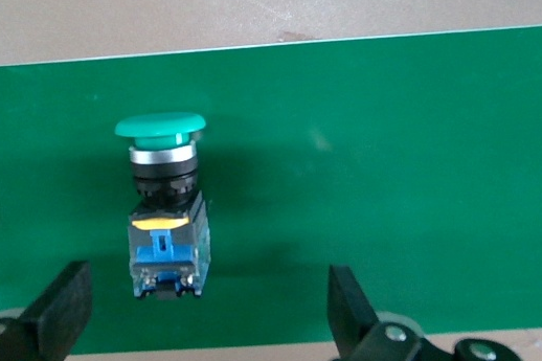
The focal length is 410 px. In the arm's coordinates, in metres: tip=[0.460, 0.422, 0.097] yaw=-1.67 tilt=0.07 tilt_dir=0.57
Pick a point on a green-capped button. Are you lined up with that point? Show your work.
Green-capped button: pixel (166, 130)
Where the gripper would land: (220, 242)
Error right in the image ~ -0.020 m
Error up in the image ~ 0.058 m
Image right, in the arm's axes = (cos(yaw), sin(yaw)) = (cos(-1.67), sin(-1.67)) = (-0.099, -0.995)
Image up, in the arm's axes = (-sin(yaw), cos(yaw)) = (0.995, -0.099)
Move = error right * image right + error up * image up = -0.020 * (-0.099, -0.995) + 0.058 * (0.995, -0.099) = (0.060, 0.014) m
Target = tip + move = (0.460, 0.422) + (0.060, 0.014) = (0.520, 0.436) m
Length of the move = sqrt(0.060**2 + 0.014**2) = 0.062 m
Lined up (within 0.02 m)? 0.062 >= 0.02, so no
